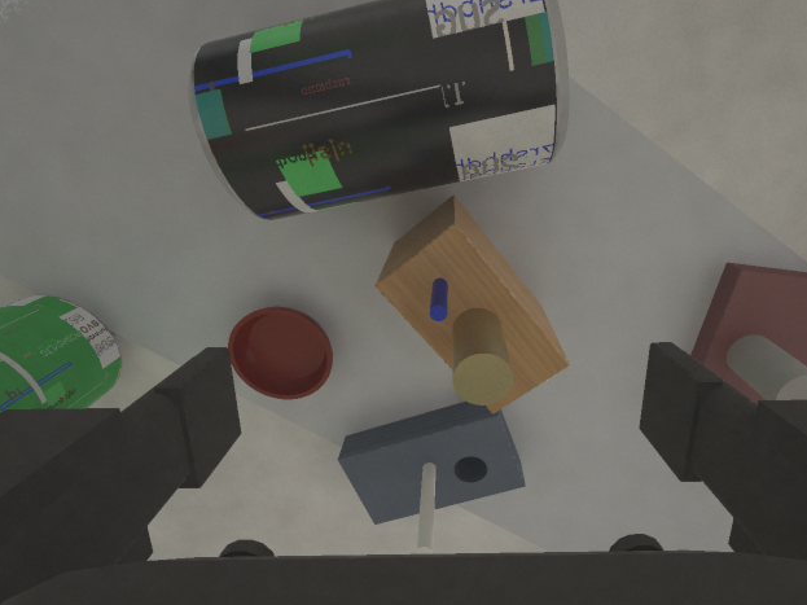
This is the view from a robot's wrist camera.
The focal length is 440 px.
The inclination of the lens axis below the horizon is 66 degrees.
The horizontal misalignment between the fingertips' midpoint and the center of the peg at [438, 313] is 0.2 inches.
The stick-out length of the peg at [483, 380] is 1.4 inches.
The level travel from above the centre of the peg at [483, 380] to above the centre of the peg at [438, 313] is 0.9 inches.
